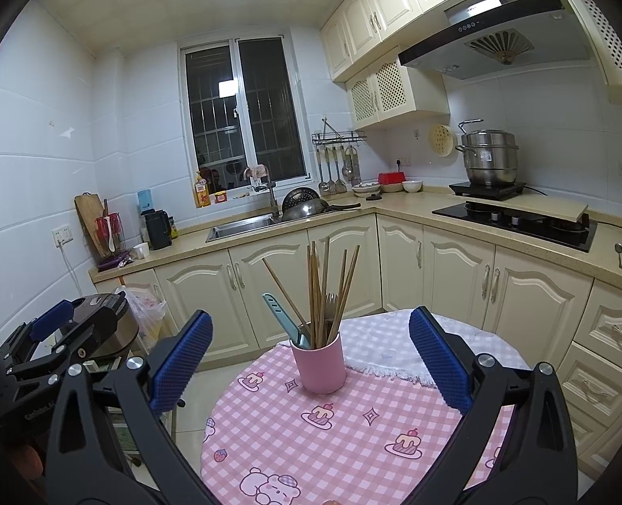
| which nearer pixel (401, 345) vs pixel (193, 153) | Pixel (401, 345). |
| pixel (349, 98) z-depth | 1.73 meters. |
| pixel (276, 338) observed depth | 1.45 meters. |
| pixel (247, 49) depth (from camera) | 1.46 meters. |
